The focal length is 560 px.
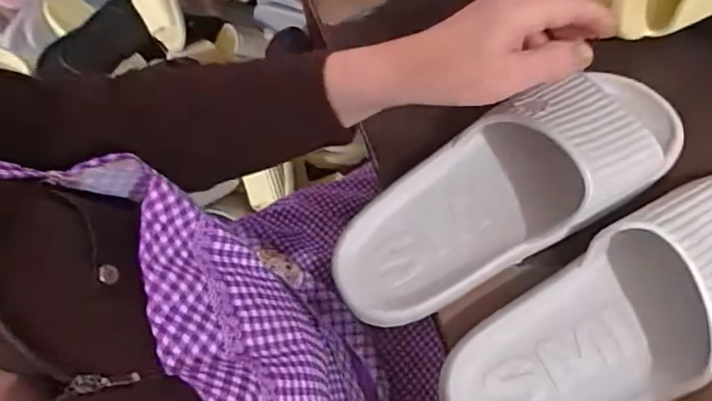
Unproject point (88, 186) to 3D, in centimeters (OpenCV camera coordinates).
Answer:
(-13.6, -0.8, 30.0)

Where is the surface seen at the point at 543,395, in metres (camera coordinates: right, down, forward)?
(0.118, 0.122, 0.350)

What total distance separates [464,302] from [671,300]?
0.457ft

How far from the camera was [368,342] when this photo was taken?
0.55 metres

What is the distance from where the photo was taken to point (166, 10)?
1242mm

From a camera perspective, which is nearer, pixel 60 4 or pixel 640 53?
pixel 640 53

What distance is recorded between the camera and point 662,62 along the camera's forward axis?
424 millimetres

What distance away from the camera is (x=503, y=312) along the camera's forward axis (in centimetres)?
36.6

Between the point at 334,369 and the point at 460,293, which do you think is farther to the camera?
the point at 334,369

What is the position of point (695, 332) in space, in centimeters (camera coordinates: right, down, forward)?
(22.3, 8.6, 35.3)

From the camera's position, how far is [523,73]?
12.32 inches

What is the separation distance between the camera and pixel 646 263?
0.37m

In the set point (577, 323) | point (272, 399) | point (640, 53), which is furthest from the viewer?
point (640, 53)

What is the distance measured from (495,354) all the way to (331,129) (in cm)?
19.4

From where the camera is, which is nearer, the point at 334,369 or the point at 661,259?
the point at 661,259

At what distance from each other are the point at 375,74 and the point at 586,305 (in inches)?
8.04

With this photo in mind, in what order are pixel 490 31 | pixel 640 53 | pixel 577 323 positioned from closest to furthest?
pixel 490 31, pixel 577 323, pixel 640 53

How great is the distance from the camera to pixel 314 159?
3.449 ft

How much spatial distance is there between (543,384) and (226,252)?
21.2 cm

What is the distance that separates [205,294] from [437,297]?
153 millimetres

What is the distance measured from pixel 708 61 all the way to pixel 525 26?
0.753 ft

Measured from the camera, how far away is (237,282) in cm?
31.2

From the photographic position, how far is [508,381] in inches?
13.88
